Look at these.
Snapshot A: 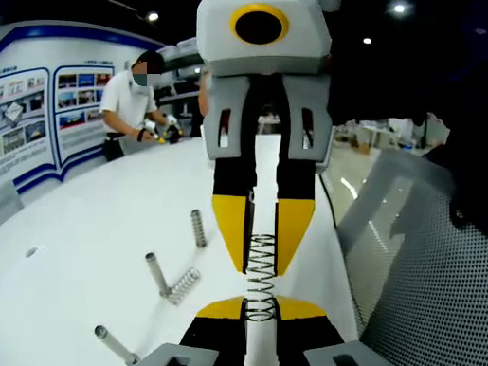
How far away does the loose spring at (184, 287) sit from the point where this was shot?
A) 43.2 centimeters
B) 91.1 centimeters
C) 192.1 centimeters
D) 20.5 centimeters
D) 20.5 centimeters

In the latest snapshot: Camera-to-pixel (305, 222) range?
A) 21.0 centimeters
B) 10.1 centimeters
B) 10.1 centimeters

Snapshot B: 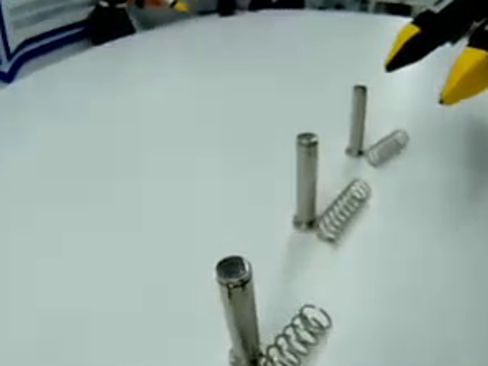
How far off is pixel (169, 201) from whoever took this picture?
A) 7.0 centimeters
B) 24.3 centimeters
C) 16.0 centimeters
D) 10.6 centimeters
B) 24.3 centimeters

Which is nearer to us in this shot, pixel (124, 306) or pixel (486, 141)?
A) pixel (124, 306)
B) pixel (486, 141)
A) pixel (124, 306)

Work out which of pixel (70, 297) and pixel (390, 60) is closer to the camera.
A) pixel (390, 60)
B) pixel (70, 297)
B) pixel (70, 297)

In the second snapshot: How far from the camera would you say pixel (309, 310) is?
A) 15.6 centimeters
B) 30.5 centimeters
A) 15.6 centimeters

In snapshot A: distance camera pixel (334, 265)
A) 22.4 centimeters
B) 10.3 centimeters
A) 22.4 centimeters

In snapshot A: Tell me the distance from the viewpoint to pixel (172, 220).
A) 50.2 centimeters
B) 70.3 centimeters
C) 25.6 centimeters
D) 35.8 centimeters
D) 35.8 centimeters

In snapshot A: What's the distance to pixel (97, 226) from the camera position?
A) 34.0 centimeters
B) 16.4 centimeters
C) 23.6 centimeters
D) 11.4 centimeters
A) 34.0 centimeters

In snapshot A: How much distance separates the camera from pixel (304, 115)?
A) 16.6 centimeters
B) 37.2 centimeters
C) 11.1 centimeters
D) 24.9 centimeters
C) 11.1 centimeters

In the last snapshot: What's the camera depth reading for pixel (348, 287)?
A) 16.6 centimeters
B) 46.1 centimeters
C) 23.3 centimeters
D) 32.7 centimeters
A) 16.6 centimeters

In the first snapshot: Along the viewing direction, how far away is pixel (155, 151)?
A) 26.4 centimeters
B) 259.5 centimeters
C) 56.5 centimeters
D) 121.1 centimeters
D) 121.1 centimeters

